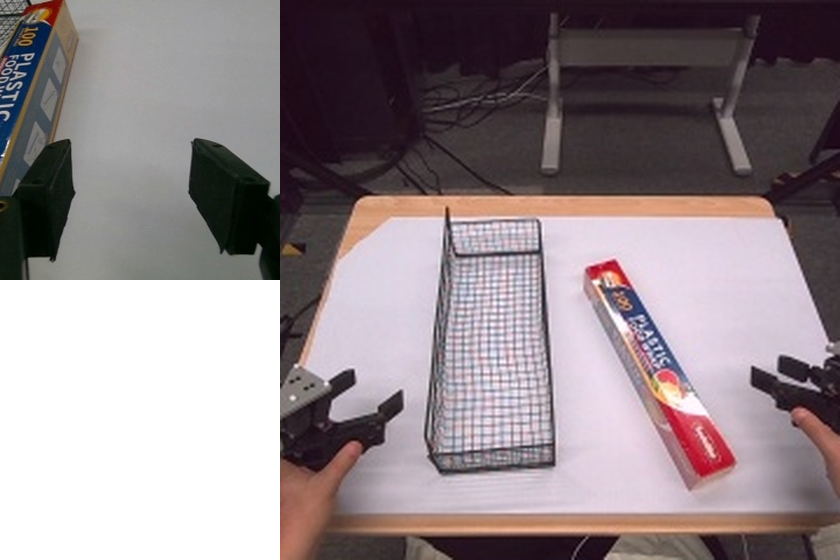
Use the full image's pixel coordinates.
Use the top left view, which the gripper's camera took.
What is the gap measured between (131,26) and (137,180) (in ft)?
0.73

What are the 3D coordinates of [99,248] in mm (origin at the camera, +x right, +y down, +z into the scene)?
(-27, 73, 168)

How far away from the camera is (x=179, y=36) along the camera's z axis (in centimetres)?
29.9

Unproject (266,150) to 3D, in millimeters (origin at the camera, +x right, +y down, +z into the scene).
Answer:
(93, 7, 199)

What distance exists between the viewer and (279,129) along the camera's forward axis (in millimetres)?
208

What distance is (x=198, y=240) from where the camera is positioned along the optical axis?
0.17 meters

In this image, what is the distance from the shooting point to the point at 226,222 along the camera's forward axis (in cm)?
7.9

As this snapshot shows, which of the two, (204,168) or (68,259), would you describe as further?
(68,259)

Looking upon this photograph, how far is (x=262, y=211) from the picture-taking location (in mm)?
75

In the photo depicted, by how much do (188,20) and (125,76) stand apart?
11.7 centimetres

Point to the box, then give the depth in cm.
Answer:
(3, 129), 16.9 cm

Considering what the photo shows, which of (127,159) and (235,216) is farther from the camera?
(127,159)

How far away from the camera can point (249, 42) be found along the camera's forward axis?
10.86 inches

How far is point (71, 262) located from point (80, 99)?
0.16m

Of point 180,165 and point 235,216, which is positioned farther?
point 180,165

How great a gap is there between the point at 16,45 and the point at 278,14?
28.3cm

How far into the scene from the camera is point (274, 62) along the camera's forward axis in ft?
0.83

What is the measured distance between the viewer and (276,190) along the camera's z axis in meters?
0.18
